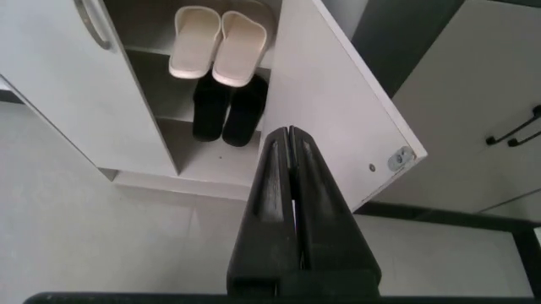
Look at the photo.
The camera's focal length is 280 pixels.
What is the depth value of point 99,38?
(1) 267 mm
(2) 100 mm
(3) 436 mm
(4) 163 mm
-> (3)
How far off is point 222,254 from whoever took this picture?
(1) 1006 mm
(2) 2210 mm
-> (1)
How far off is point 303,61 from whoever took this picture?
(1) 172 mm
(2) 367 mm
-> (2)
